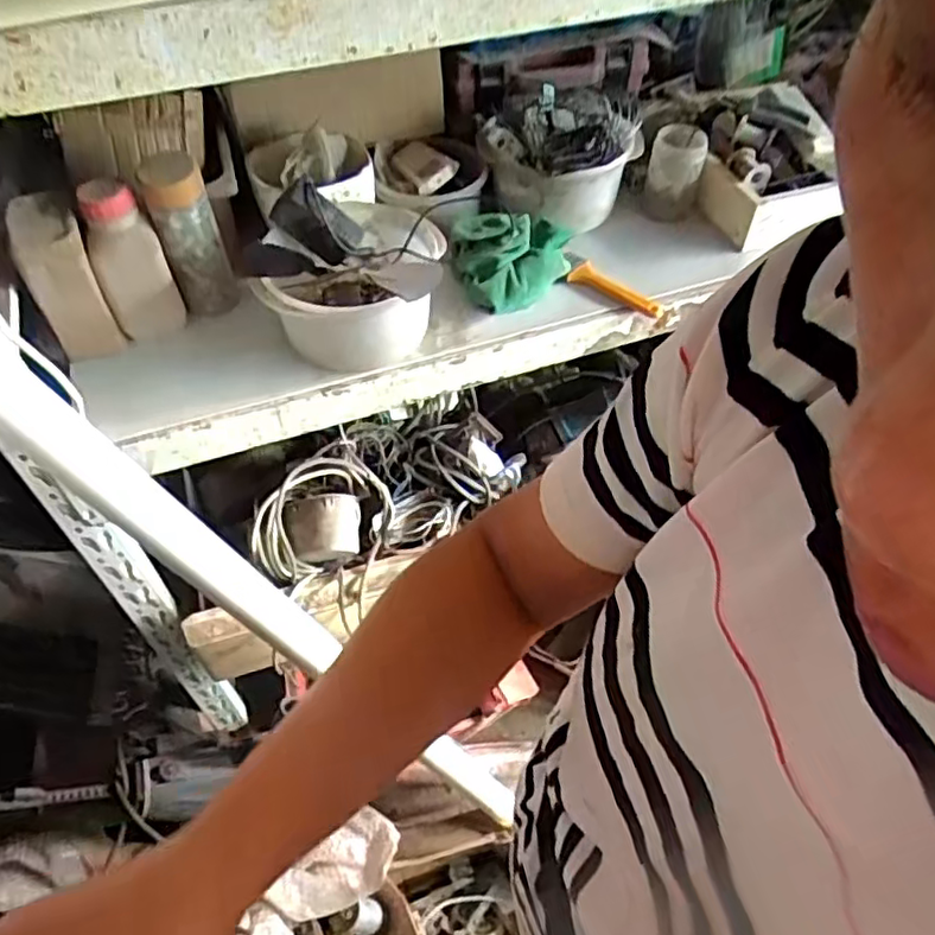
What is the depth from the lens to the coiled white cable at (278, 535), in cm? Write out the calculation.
Edge pixels: (253, 562), (372, 472)
Real size parallel to the image plane ≈ 18.7 cm
Size in the image = sqrt((372 - 253)^2 + (562 - 472)^2) = 149 px
Focal length ≈ 730 px
Distance from the camera = focal length * real size / size in the image = 730 * 18.7 / 149 = 91.6 cm
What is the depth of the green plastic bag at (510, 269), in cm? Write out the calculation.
Edge pixels: (450, 263), (570, 263)
Real size parallel to the image plane ≈ 13.9 cm
Size in the image = 570 - 450 = 120 px
Distance from the camera = focal length * real size / size in the image = 730 * 13.9 / 120 = 84.6 cm
